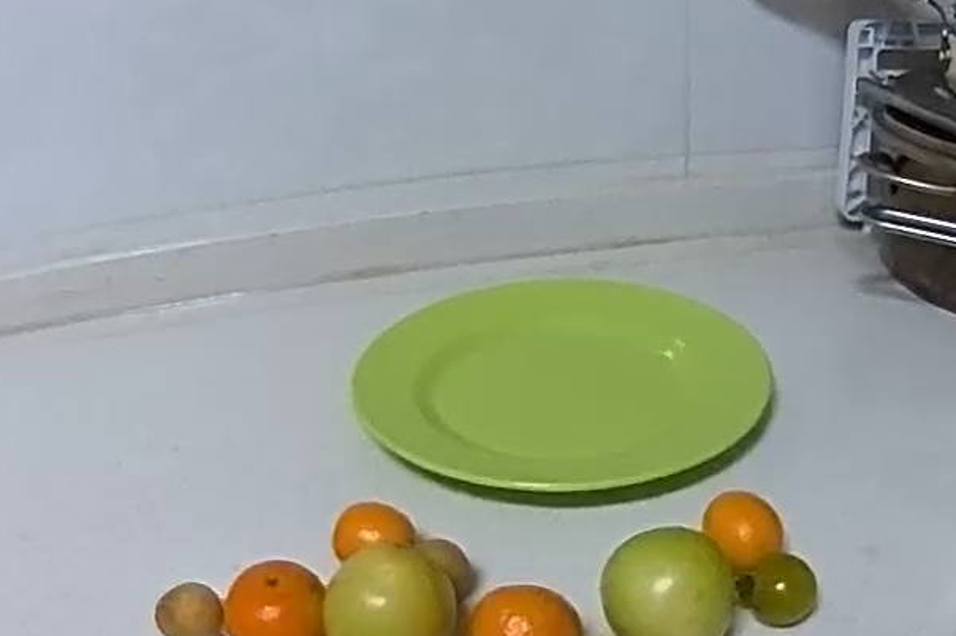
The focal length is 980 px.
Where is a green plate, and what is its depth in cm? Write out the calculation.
Pixel: (524, 383)
Opposite edges: (352, 387), (771, 387)
Apparent span = 771 - 352 = 419 px
Real span ≈ 22.0 cm
Depth = focal length × real span / apparent span = 980 × 22.0 / 419 = 51.5 cm
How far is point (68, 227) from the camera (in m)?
0.629
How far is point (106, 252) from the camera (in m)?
0.641
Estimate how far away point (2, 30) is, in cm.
54.8
